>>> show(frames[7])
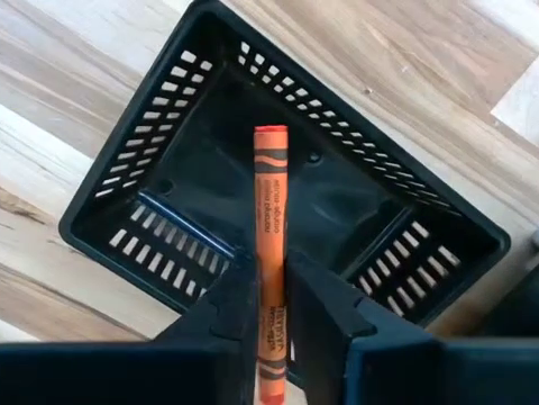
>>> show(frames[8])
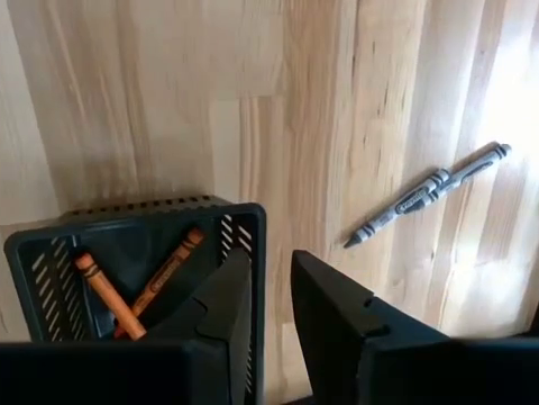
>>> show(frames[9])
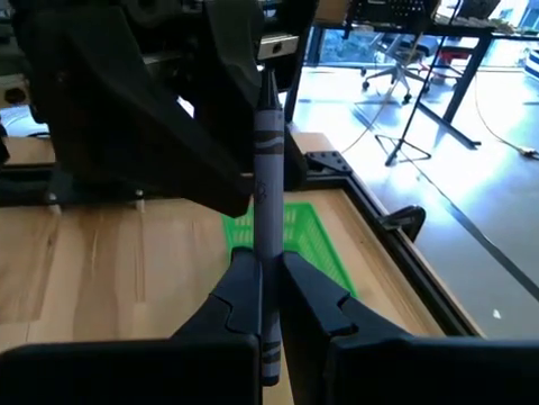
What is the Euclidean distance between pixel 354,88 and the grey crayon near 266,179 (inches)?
roughly 147.8 inches
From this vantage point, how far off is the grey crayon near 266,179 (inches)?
roughly 3.9 inches
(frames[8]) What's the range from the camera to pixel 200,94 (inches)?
roughly 7.7 inches
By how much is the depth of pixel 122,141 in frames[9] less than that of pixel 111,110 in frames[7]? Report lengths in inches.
2.4 inches
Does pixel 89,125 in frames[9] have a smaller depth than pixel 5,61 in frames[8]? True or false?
true
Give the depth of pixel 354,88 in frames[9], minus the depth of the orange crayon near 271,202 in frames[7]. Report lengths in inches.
138.0 inches
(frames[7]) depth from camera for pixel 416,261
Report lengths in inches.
roughly 7.4 inches
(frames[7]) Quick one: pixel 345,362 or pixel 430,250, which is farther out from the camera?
pixel 430,250
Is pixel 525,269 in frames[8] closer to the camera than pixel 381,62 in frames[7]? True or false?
false
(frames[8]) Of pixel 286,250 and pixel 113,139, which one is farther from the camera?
pixel 286,250
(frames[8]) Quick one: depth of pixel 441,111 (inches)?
roughly 10.1 inches
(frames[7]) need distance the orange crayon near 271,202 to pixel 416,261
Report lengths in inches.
roughly 4.9 inches
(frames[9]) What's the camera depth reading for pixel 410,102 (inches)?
roughly 134.7 inches
